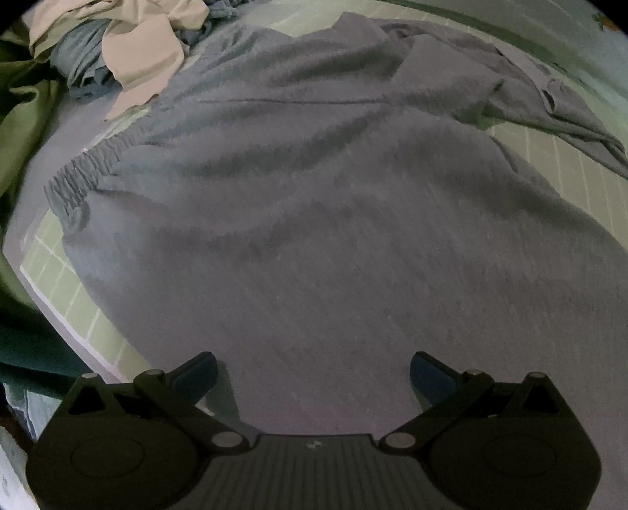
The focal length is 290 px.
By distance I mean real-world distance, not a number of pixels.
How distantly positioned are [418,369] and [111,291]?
20.3cm

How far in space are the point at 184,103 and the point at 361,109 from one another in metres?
0.15

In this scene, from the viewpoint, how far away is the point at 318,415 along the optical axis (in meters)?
0.14

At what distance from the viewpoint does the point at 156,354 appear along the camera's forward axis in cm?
16.2

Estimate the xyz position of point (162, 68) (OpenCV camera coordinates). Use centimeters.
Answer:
(-20.4, -28.4, 27.3)

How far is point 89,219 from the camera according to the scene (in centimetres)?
18.6

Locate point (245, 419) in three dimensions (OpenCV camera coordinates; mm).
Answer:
(-39, 75, 147)

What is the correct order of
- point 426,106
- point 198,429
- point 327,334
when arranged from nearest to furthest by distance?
point 198,429, point 327,334, point 426,106

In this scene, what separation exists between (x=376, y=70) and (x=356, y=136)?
0.09 meters

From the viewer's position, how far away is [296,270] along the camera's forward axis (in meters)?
0.17

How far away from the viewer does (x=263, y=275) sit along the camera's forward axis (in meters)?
0.17

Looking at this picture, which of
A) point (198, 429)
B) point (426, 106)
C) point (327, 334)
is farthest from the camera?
point (426, 106)

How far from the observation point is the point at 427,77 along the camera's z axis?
0.626 ft

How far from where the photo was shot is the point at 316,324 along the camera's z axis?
161 mm

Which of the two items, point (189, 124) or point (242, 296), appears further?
point (189, 124)

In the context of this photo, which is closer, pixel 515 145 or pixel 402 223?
pixel 402 223

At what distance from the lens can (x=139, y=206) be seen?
191 millimetres

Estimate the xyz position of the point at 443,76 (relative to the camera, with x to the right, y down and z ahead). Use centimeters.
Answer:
(10.7, -17.5, 18.8)

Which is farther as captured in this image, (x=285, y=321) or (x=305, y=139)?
(x=305, y=139)

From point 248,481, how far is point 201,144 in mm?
227

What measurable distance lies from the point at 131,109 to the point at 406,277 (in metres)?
0.34

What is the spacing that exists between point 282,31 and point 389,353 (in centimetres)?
41.7

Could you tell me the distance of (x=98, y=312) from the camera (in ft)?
0.58
